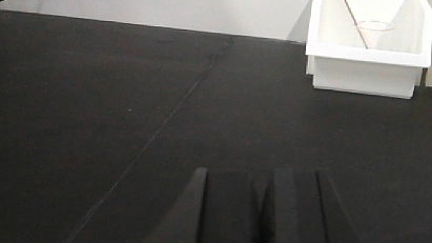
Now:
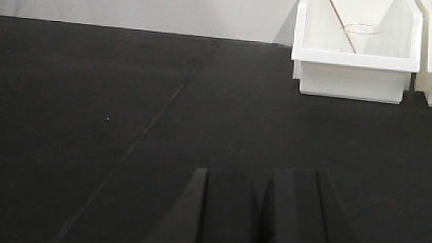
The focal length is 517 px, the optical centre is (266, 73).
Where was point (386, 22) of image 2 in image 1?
[398, 20]
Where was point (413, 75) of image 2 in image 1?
[424, 70]
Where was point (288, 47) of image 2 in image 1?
[302, 44]
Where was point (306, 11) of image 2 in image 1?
[320, 8]
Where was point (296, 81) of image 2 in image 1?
[310, 76]
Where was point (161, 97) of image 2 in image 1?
[180, 90]
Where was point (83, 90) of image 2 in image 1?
[105, 84]
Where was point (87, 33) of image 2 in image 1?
[107, 29]
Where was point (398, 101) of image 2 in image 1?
[409, 96]
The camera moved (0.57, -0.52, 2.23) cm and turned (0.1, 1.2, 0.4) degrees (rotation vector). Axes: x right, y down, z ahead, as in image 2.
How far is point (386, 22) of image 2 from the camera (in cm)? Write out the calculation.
Match in image 1: (398, 20)
Lens distortion: small
Corrected for the turn = (398, 20) rotated by (-0.1, -1.2, -0.4) degrees = (386, 20)
Shift in y = 20 − 22 = -2 px, too small to triangulate
Depth ≈ 79.3 cm
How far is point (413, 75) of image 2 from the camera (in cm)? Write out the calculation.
Match in image 1: (424, 70)
Lens distortion: small
Corrected for the turn = (424, 70) rotated by (-0.1, -1.2, -0.4) degrees = (412, 70)
Shift in y = 70 − 75 = -5 px, too small to triangulate
Depth ≈ 68.6 cm
